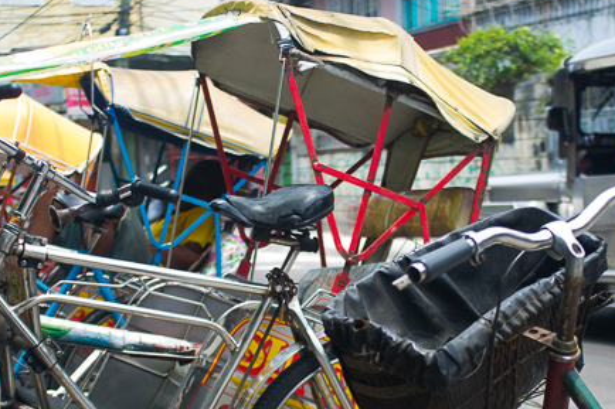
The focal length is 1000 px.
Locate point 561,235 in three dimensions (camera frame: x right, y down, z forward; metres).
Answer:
(0.45, 0.06, 1.79)

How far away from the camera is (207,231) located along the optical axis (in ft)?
17.4

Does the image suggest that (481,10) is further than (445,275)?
Yes

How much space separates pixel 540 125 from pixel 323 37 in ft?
44.2

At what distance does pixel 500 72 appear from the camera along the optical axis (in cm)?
1816

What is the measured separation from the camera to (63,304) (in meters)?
3.07

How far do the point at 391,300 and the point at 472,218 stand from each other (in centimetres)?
253

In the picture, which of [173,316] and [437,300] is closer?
[437,300]

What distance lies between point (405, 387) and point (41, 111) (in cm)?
458

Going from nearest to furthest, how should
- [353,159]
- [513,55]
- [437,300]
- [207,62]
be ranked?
[437,300]
[207,62]
[513,55]
[353,159]

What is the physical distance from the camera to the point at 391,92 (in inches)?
164

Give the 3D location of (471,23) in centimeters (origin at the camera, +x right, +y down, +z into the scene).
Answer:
(348, -383, 2168)

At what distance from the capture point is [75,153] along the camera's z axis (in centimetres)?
597

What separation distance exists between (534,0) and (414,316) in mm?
18512

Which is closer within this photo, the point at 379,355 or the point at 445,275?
the point at 379,355

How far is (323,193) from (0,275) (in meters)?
0.94

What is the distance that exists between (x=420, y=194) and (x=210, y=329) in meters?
2.19

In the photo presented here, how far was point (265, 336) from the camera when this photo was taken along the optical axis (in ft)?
9.86

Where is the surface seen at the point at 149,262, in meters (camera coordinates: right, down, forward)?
(-0.78, 0.29, 4.93)

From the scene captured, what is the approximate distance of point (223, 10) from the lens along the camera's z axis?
4.26m

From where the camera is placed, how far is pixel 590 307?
1956mm

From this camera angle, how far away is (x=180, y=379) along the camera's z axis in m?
3.28

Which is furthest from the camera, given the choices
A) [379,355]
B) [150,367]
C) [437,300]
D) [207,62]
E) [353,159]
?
[353,159]
